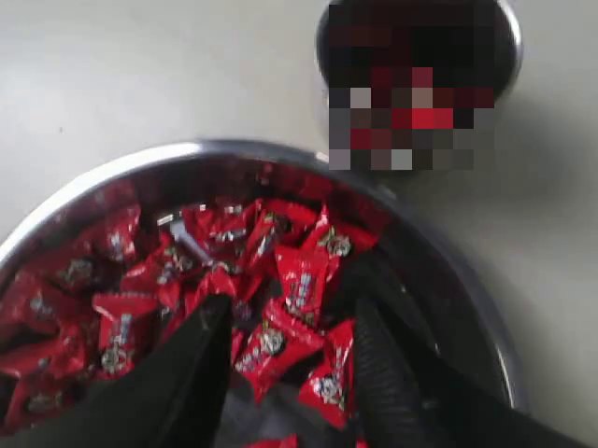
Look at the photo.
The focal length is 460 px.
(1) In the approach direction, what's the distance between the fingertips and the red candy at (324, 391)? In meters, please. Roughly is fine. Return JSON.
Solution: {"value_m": 0.05}
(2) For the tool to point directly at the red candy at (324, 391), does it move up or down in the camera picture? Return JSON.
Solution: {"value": "down"}
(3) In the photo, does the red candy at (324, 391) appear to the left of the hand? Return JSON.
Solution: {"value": false}
